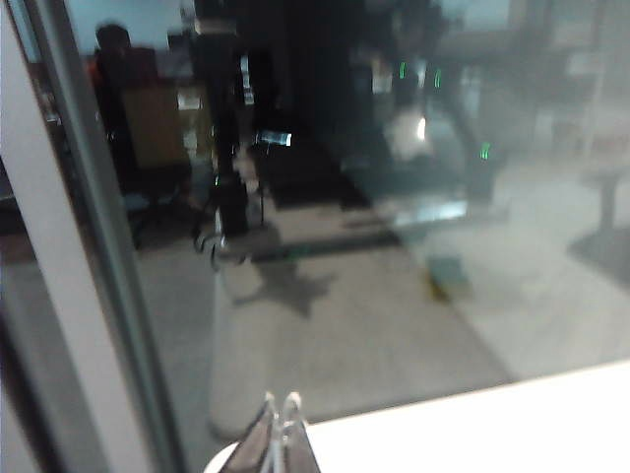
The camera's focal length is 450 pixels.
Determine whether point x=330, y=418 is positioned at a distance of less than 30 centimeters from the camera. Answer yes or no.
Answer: No
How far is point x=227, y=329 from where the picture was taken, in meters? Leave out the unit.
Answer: 0.744
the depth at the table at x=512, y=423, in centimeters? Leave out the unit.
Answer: 54.7
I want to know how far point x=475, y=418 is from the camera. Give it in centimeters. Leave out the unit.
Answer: 55.4
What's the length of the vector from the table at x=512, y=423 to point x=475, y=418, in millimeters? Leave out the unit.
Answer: 43
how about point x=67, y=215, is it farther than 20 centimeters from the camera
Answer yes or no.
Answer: Yes
